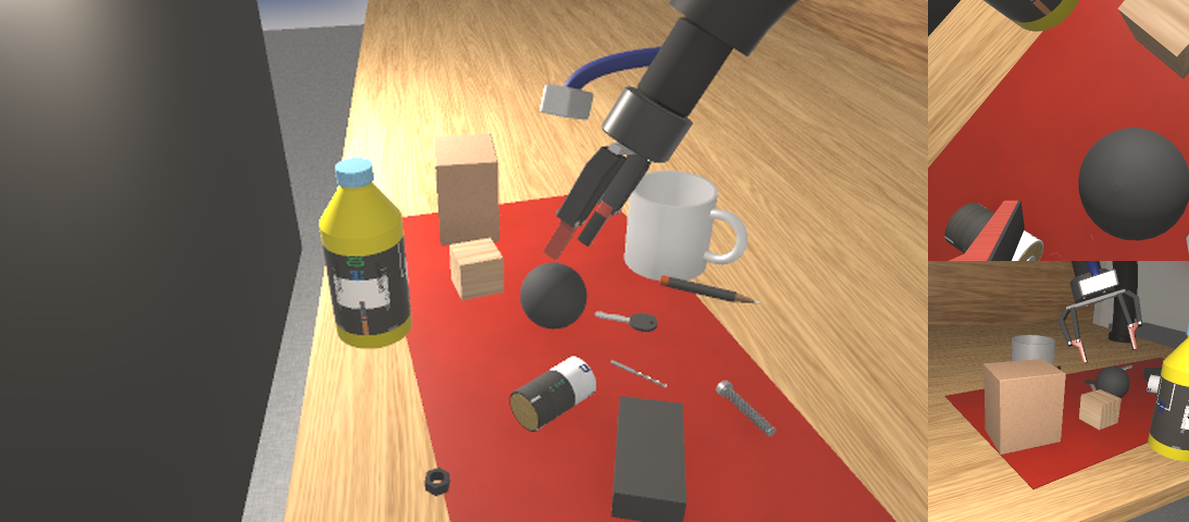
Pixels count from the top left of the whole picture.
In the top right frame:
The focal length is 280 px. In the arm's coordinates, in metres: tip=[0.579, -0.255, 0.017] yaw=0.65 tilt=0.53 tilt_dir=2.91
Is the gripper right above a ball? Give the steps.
Ball: at (1134, 184)
Spot straight below the gripper: (1139, 206)
Error right in the picture ≈ -0.002 m
Error up in the picture ≈ 0.009 m
Picture right, in the arm's axes = (cos(yaw), sin(yaw)) = (cos(0.65), sin(0.65)) = (0.796, 0.605)
Picture up, in the arm's axes = (-sin(yaw), cos(yaw)) = (-0.605, 0.796)
Move = error right × picture right + error up × picture up = -0.002 × (0.796, 0.605) + 0.009 × (-0.605, 0.796) = (-0.007, 0.006) m
Target = tip + move = (0.579, -0.255) + (-0.007, 0.006) = (0.572, -0.249) m
Distance to move = √((-0.007)² + 0.006²) = 0.009 m
Lined up (within 0.02 m)? 0.009 < 0.02, so yes
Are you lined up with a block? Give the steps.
Block: at (1180, 20)
Spot straight below the gripper: (1139, 206)
Error right in the picture ≈ 0.018 m
Error up in the picture ≈ 0.087 m
Picture right, in the arm's axes = (cos(yaw), sin(yaw)) = (cos(0.65), sin(0.65)) = (0.796, 0.605)
Picture up, in the arm's axes = (-sin(yaw), cos(yaw)) = (-0.605, 0.796)
Move = error right × picture right + error up × picture up = 0.018 × (0.796, 0.605) + 0.087 × (-0.605, 0.796) = (-0.038, 0.080) m
Target = tip + move = (0.579, -0.255) + (-0.038, 0.080) = (0.541, -0.175) m
Distance to move = √((-0.038)² + 0.080²) = 0.089 m
Lined up (within 0.02 m)? 0.089 ≥ 0.02, so no
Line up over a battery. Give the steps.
Battery: at (972, 226)
Spot straight below the gripper: (1139, 206)
Error right in the picture ≈ -0.120 m
Error up in the picture ≈ -0.023 m
Picture right, in the arm's axes = (cos(yaw), sin(yaw)) = (cos(0.65), sin(0.65)) = (0.796, 0.605)
Picture up, in the arm's axes = (-sin(yaw), cos(yaw)) = (-0.605, 0.796)
Move = error right × picture right + error up × picture up = -0.120 × (0.796, 0.605) + (-0.023) × (-0.605, 0.796) = (-0.082, -0.091) m
Target = tip + move = (0.579, -0.255) + (-0.082, -0.091) = (0.497, -0.346) m
Distance to move = √((-0.082)² + (-0.091)²) = 0.122 m
Already lined up (within 0.02 m)? 0.122 ≥ 0.02, so no
